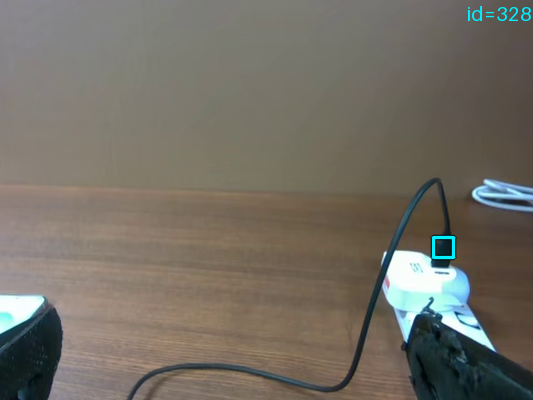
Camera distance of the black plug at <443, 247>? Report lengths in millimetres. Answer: 327 mm.
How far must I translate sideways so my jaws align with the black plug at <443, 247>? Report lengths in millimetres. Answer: 189 mm right.
